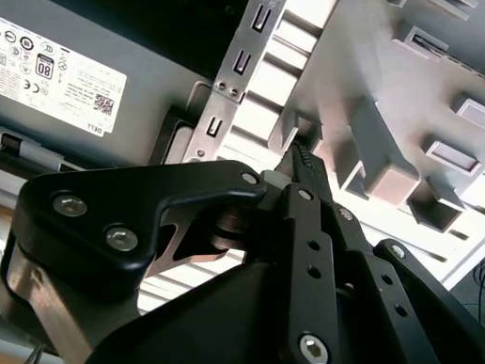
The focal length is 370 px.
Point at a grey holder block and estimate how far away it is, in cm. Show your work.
Location: (439, 206)
Endpoints: (421, 224), (451, 187)
Span in the image = sqrt((451 - 421)^2 + (224 - 187)^2) = 48 px
Real span: about 5.2 cm
Depth = focal length * real span / span in the image = 370 * 5.2 / 48 = 40.1 cm
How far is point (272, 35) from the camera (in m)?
0.17
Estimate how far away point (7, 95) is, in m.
0.21
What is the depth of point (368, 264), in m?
0.10
